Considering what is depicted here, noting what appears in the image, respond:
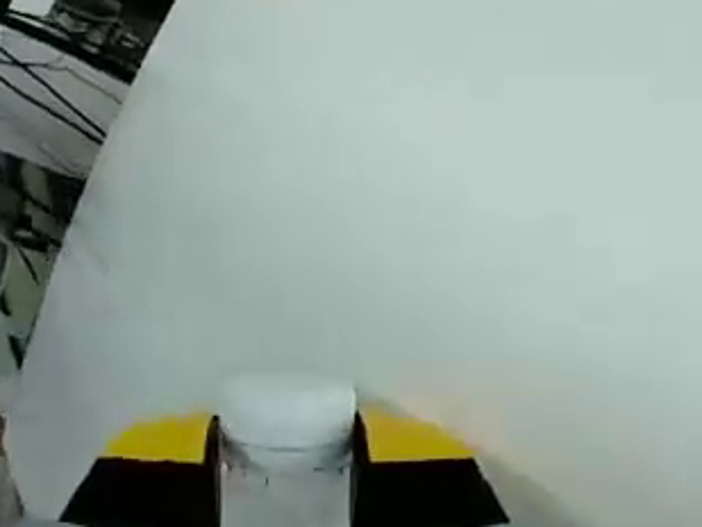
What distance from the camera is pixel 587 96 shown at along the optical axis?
0.428ft

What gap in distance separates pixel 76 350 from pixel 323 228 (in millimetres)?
208

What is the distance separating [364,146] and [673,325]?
12.5 cm

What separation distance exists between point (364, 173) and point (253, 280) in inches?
2.55

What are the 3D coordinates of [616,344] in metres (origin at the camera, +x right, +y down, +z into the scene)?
(0.073, 0.024, 0.116)

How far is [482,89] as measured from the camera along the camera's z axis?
0.152m

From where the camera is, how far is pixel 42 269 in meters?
1.596

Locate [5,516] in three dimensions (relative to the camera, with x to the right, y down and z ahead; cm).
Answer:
(-56.1, 47.4, 58.5)

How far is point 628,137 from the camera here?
0.122 m

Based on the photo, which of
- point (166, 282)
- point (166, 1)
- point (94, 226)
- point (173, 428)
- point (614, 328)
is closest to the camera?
point (173, 428)

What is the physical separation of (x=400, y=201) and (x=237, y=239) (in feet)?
0.266

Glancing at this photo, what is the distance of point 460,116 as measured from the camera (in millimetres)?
156

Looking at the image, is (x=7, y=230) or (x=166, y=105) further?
(x=7, y=230)

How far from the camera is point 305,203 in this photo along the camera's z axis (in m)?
0.189

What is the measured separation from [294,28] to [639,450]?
0.742 ft

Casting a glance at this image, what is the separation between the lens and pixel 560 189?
5.23 inches

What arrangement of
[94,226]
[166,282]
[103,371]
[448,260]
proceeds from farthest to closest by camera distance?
[94,226]
[103,371]
[166,282]
[448,260]

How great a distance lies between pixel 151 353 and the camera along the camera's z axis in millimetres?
228

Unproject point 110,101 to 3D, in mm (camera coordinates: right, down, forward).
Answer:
(-847, -567, 1475)

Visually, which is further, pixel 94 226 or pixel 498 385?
pixel 94 226

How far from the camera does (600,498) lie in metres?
0.108

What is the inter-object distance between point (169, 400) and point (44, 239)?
1876 millimetres

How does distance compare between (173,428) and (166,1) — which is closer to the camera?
(173,428)
